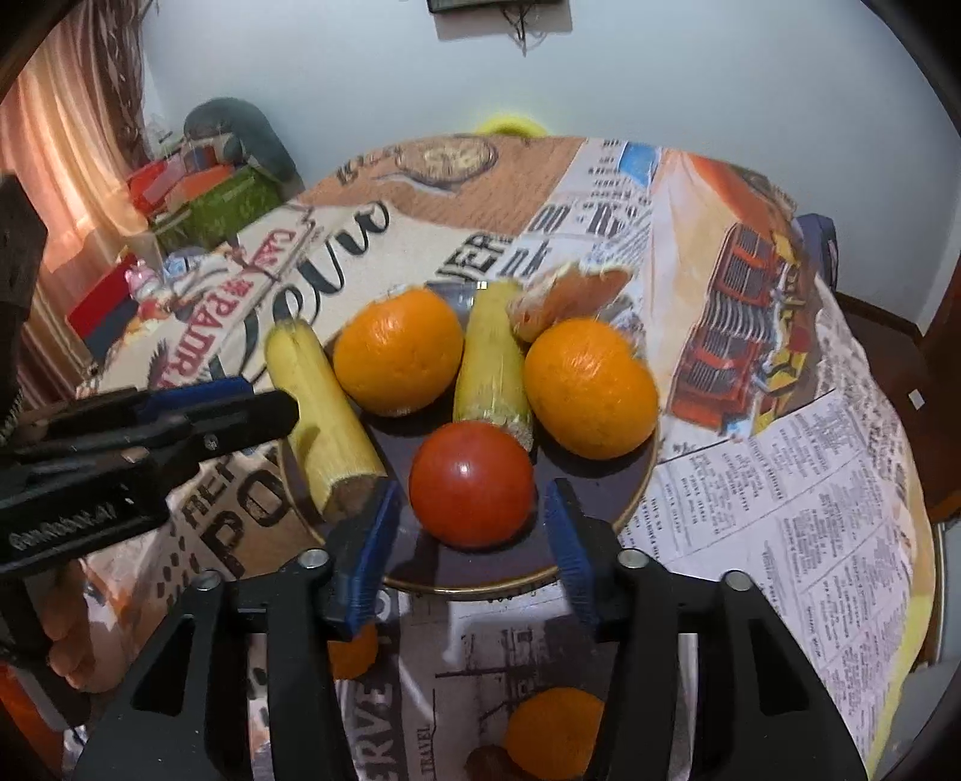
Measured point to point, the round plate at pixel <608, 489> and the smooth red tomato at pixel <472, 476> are 7 centimeters apart.
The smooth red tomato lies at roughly 12 centimeters from the camera.
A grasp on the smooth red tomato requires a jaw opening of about 5 centimeters.
